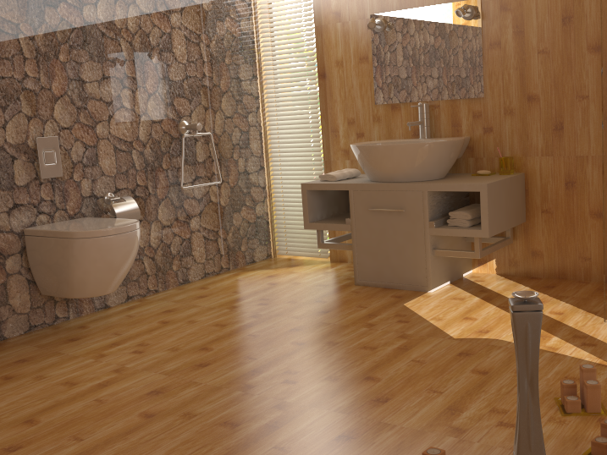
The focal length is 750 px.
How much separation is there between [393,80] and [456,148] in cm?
70

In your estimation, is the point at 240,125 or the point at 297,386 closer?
the point at 297,386

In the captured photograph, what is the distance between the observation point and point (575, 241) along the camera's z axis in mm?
3880

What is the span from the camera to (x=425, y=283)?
390cm

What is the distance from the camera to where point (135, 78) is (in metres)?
4.13

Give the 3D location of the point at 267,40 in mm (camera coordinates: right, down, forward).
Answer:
(-236, -1222, 4903)

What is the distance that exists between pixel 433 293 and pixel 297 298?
71 cm

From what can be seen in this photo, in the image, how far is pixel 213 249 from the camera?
466cm

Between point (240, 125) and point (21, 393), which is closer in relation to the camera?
point (21, 393)

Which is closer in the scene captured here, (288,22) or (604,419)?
(604,419)

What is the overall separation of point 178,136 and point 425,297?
172 cm

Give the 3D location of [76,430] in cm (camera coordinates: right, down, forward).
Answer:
(-74, 66, 247)

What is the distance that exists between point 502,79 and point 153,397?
2473 mm

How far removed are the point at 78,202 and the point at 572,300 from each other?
2.50 meters

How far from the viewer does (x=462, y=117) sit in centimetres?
415

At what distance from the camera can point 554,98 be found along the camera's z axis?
3.82 metres

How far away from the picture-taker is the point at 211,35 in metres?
4.57

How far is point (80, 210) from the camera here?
3.88 m

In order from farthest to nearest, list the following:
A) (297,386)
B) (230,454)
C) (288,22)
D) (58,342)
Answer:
(288,22) > (58,342) > (297,386) > (230,454)

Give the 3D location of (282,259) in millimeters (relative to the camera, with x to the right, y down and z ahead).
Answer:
(-142, 214, 5072)

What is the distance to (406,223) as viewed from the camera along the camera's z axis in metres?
3.90

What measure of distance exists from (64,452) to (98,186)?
1.91m

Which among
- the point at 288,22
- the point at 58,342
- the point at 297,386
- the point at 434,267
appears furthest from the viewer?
the point at 288,22
